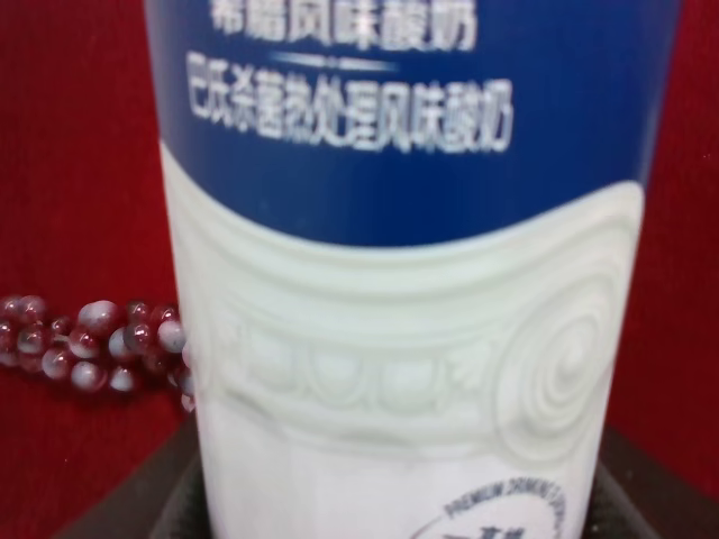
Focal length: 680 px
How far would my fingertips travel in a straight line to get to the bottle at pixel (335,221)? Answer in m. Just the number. 0.067
